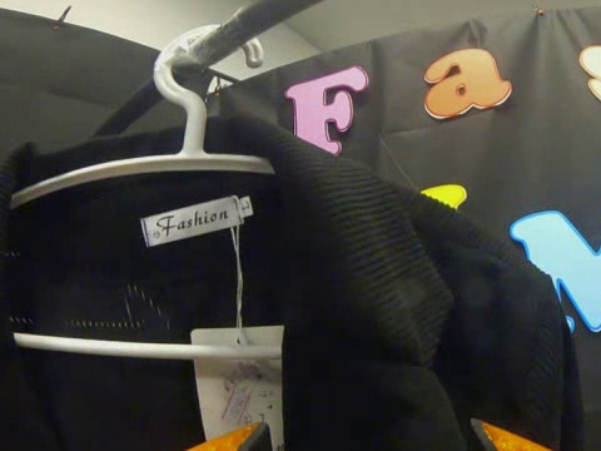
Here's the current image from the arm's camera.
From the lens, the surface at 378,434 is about 5 in away.
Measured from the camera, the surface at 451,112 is 35 in away.
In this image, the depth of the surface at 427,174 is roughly 35 in.
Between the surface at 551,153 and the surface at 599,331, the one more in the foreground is the surface at 599,331.
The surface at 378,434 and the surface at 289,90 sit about 50 in from each other.
